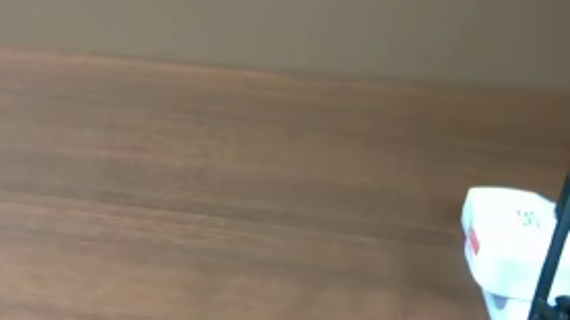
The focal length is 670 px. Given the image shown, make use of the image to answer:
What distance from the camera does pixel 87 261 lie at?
38.3 centimetres

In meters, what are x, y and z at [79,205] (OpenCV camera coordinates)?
(-0.133, 0.029, 0.426)

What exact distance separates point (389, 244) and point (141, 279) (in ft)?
0.499

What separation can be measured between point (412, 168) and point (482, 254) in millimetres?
152

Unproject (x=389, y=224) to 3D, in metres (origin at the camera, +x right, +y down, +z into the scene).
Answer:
(0.065, 0.040, 0.444)

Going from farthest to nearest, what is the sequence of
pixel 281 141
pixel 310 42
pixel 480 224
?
1. pixel 310 42
2. pixel 281 141
3. pixel 480 224

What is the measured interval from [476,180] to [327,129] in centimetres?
11.8

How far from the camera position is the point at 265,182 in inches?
18.51

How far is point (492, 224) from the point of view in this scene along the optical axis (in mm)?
359

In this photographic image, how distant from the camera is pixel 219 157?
1.612ft

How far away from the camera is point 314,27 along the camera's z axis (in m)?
0.616

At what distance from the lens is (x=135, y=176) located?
1.516ft

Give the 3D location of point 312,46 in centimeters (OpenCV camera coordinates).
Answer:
(2.5, -10.7, 62.5)

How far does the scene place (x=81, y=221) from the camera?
41.2 cm

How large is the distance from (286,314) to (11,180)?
0.693 ft

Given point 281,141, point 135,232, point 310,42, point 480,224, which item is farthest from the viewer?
point 310,42

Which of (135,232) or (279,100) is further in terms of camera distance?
(279,100)

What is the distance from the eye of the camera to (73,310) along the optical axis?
35.0cm

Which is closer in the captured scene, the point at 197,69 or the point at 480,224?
the point at 480,224

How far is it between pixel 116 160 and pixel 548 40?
1.314 ft

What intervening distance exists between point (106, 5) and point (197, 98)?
135mm

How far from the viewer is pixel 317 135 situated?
53.5cm

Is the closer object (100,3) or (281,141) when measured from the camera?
(281,141)
